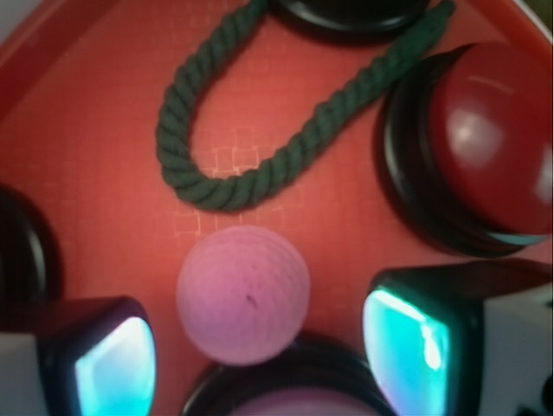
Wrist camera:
[request] Point to a ball, then give the depth in meters.
[reply] <242, 294>, 0.08 m
[request] Is the spot at pixel <329, 182> more than 0.075 m from where the picture was taken? Write 1 for yes and 0 for no.
[reply] 1
[request] What's the distance from my viewpoint to the spot at pixel <157, 144>? No need to be exact.
[reply] The depth is 0.11 m.
